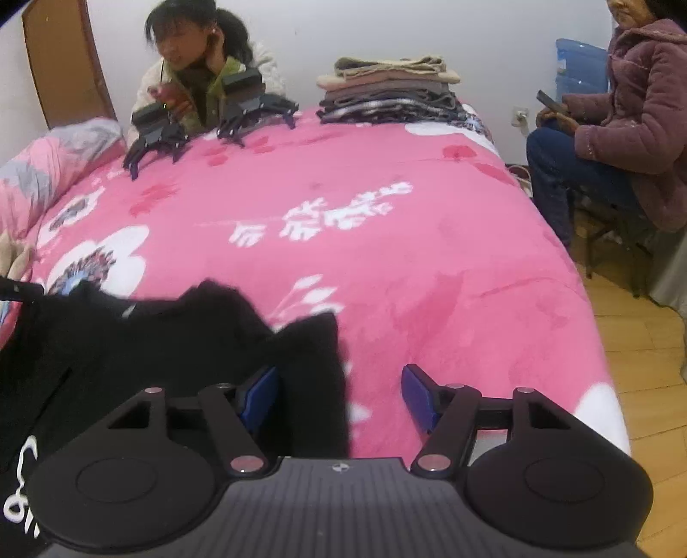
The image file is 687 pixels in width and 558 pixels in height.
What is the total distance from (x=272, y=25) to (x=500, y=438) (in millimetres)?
1552

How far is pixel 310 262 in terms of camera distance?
23.9cm

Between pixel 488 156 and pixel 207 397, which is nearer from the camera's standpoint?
pixel 207 397

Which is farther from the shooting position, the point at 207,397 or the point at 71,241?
the point at 71,241

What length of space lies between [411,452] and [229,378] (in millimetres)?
97

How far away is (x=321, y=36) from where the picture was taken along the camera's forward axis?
3.378 ft

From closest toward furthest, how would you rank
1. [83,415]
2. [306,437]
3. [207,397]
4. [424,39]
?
[207,397]
[306,437]
[83,415]
[424,39]

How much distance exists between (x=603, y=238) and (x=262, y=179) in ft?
4.00

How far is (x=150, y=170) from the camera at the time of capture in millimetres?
566

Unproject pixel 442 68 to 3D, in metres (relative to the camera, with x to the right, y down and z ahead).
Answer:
(0.167, -0.378, 0.425)

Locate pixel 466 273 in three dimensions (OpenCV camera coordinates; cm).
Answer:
(8.4, -1.3, 20.6)

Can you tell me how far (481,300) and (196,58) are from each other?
929 mm

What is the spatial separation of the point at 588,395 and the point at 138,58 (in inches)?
80.56

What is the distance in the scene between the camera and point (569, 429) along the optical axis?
62 mm

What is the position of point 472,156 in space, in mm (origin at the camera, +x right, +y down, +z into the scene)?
(160, -168, 347)

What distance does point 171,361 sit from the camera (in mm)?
183

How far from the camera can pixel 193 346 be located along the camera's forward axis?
19.2 centimetres

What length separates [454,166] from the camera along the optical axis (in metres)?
0.33

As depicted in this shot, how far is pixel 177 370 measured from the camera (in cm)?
16.7

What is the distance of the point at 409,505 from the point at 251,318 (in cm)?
16.6

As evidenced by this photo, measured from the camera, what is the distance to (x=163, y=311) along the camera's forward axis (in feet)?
0.72

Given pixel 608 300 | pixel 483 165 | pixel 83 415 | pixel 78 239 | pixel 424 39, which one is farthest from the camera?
pixel 424 39

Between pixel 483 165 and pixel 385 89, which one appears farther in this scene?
pixel 385 89
